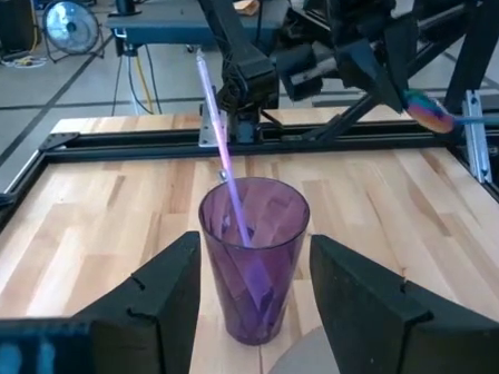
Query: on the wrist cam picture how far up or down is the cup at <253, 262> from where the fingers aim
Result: Down: 0.092 metres.
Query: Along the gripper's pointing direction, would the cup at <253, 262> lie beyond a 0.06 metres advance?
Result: Yep.
